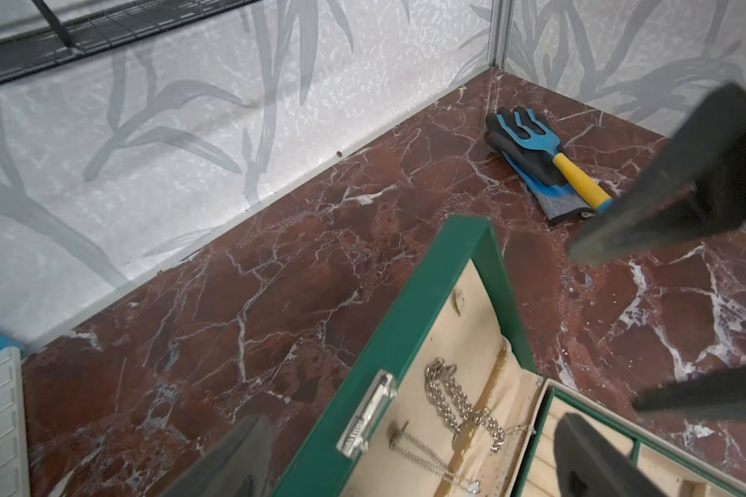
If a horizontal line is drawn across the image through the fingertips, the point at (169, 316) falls above it.
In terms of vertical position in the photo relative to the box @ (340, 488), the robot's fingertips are further up.
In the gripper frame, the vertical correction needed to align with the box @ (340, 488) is 4.2cm down.
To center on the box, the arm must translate left.
